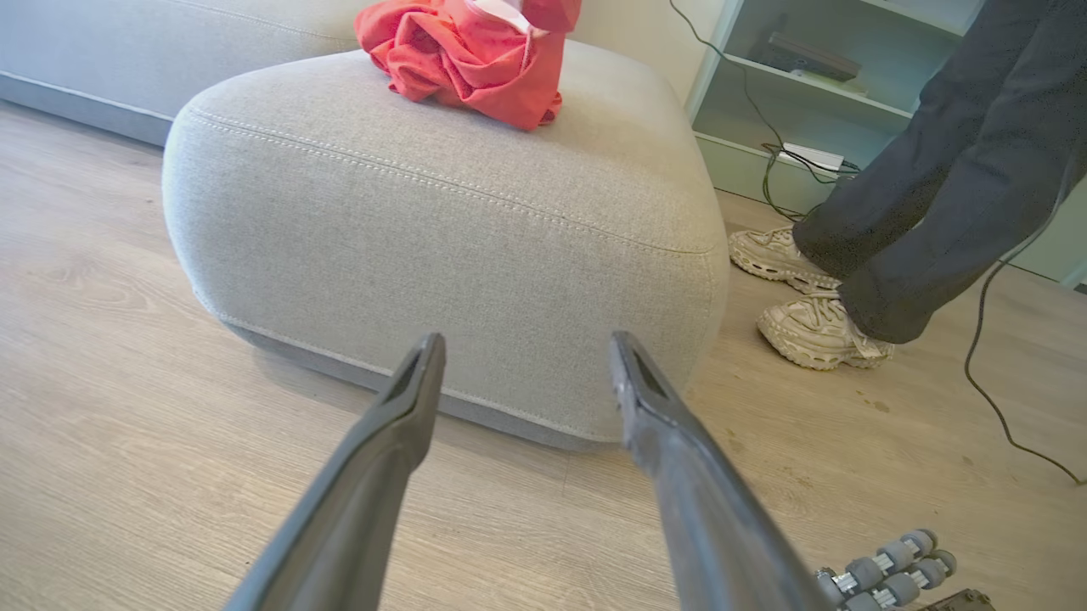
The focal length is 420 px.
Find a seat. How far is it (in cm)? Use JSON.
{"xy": [442, 230], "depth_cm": 34.8}
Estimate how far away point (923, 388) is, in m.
0.821
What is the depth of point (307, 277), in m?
0.394
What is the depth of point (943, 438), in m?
0.719
